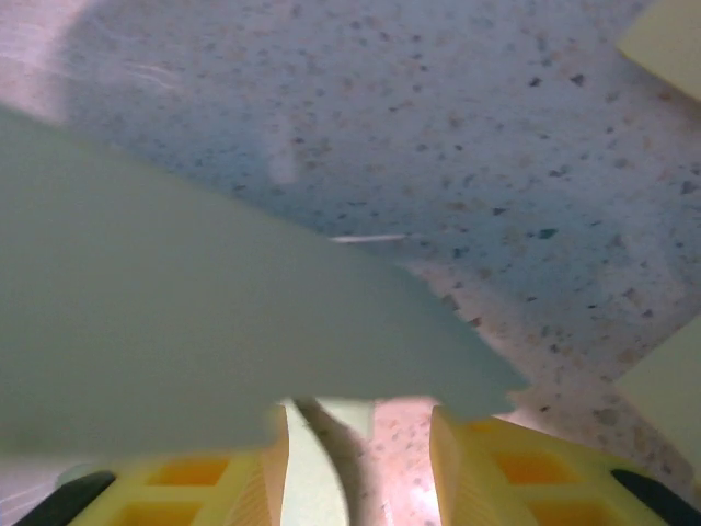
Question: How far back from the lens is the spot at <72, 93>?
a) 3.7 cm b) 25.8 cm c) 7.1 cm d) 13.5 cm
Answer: b

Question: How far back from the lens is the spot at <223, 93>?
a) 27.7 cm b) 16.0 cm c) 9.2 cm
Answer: b

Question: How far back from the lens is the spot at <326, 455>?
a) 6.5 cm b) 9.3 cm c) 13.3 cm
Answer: c

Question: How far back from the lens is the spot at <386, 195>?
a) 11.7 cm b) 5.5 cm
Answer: a

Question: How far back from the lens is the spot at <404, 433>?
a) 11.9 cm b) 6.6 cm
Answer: a

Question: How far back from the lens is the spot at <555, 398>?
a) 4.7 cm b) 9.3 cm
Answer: b

